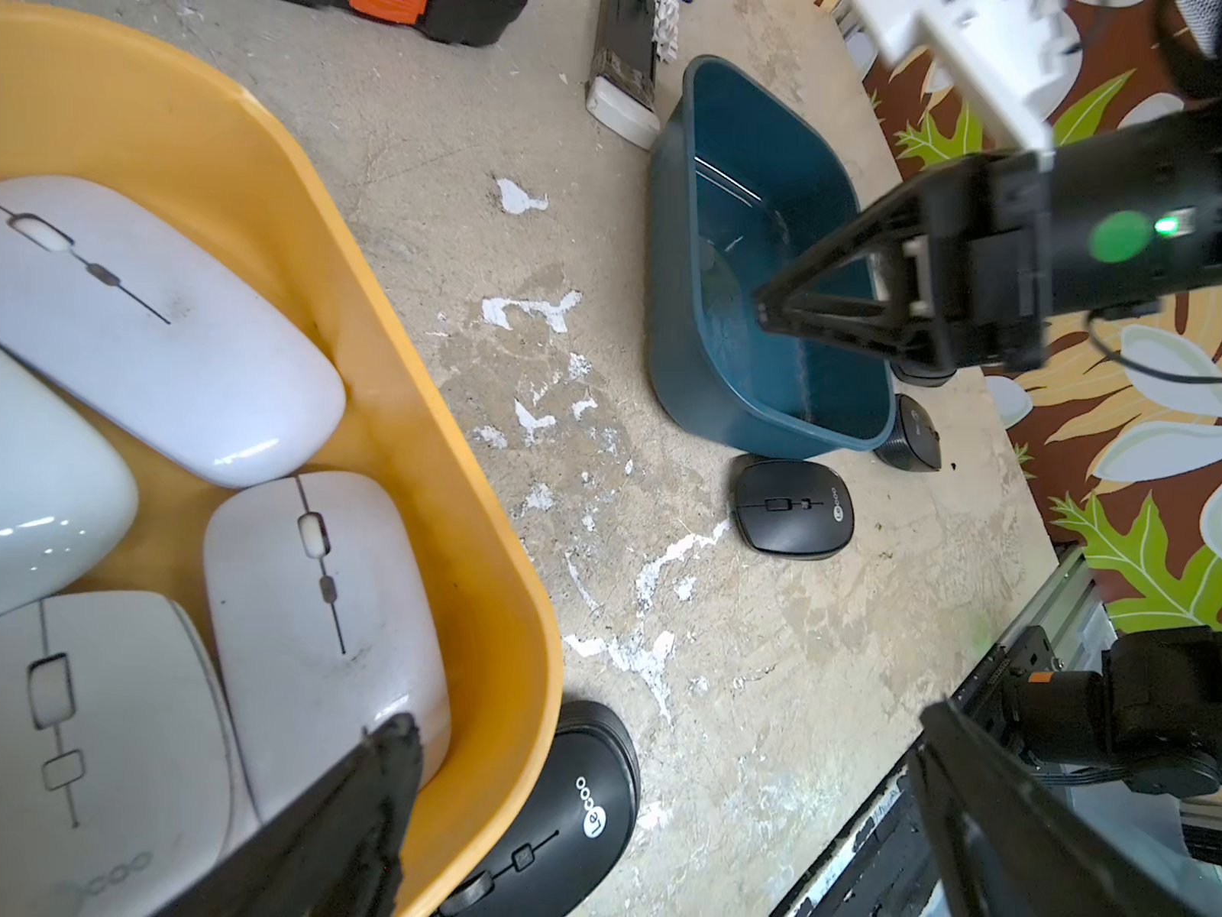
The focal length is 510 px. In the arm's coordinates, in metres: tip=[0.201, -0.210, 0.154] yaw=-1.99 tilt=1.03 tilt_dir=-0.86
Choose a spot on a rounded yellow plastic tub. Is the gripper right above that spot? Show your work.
Rounded yellow plastic tub: at (460, 476)
Where the gripper would land: (519, 721)
Gap right in the image ≈ -0.030 m
Gap up in the image ≈ 0.068 m
Image right, in the arm's axes = (cos(yaw), sin(yaw)) = (cos(-1.99), sin(-1.99)) = (-0.407, -0.913)
Image up, in the arm's axes = (-sin(yaw), cos(yaw)) = (0.913, -0.407)
Move = gap right × image right + gap up × image up = -0.030 × (-0.407, -0.913) + 0.068 × (0.913, -0.407) = (0.074, 0.000) m
Target = tip + move = (0.201, -0.210) + (0.074, 0.000) = (0.275, -0.210) m
Distance to move = √(0.074² + 0.000²) = 0.074 m
Lined up (within 0.02 m)? 0.074 ≥ 0.02, so no
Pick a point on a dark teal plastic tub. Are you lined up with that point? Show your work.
Dark teal plastic tub: at (714, 380)
Where the gripper would land: (519, 721)
Gap right in the image ≈ 0.079 m
Gap up in the image ≈ 0.140 m
Image right, in the arm's axes = (cos(yaw), sin(yaw)) = (cos(-1.99), sin(-1.99)) = (-0.407, -0.913)
Image up, in the arm's axes = (-sin(yaw), cos(yaw)) = (0.913, -0.407)
Move = gap right × image right + gap up × image up = 0.079 × (-0.407, -0.913) + 0.140 × (0.913, -0.407) = (0.096, -0.129) m
Target = tip + move = (0.201, -0.210) + (0.096, -0.129) = (0.297, -0.339) m
Distance to move = √(0.096² + (-0.129)²) = 0.161 m
Lined up (within 0.02 m)? 0.161 ≥ 0.02, so no
